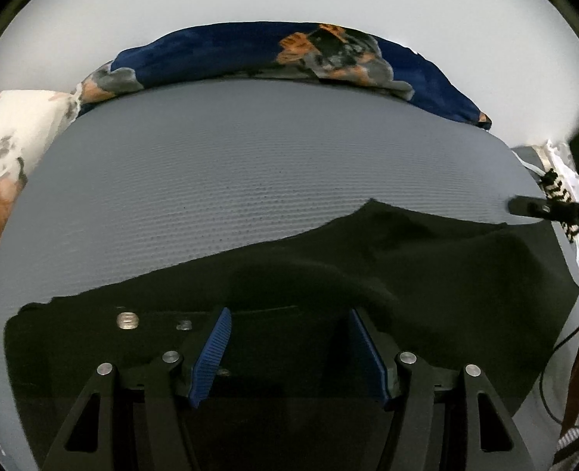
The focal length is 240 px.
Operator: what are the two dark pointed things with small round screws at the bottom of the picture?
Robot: they're the jaws of the gripper.
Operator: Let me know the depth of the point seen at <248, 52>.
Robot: 12.2 inches
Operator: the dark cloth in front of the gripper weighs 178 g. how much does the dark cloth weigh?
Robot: the dark cloth weighs 178 g.
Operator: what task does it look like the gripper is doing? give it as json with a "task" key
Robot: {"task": "handling a dark piece of cloth"}
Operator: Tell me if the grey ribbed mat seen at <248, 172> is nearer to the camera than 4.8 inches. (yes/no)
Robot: No
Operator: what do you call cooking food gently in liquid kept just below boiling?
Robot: simmering
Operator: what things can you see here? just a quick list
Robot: dark cloth, grey surface, floral fabric, gripper jaws
